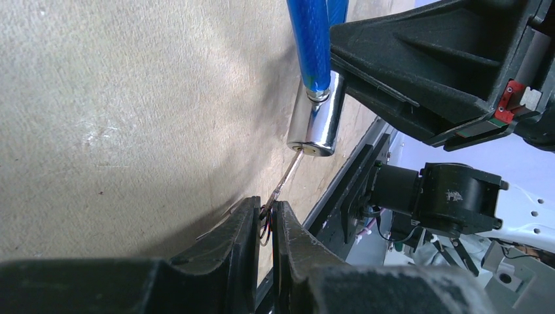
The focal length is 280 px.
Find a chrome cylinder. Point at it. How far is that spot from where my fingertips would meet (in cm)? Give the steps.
Where the fingertips would meet: pixel (267, 205), depth: about 14.8 cm
Chrome cylinder: pixel (315, 119), depth: about 13.6 cm
Ahead = object depth - fingertip depth = 13.6 - 14.8 = -1.2 cm
Right of the fingertips: about 2.4 cm
Down from the fingertips: about -4.3 cm
Distance = sqrt(ahead^2 + right^2 + down^2) = sqrt((-1.2)^2 + 2.4^2 + (-4.3)^2) = 5.1 cm
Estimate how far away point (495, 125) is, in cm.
12.9
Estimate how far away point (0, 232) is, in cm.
7.2
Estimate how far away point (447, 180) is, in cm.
33.8
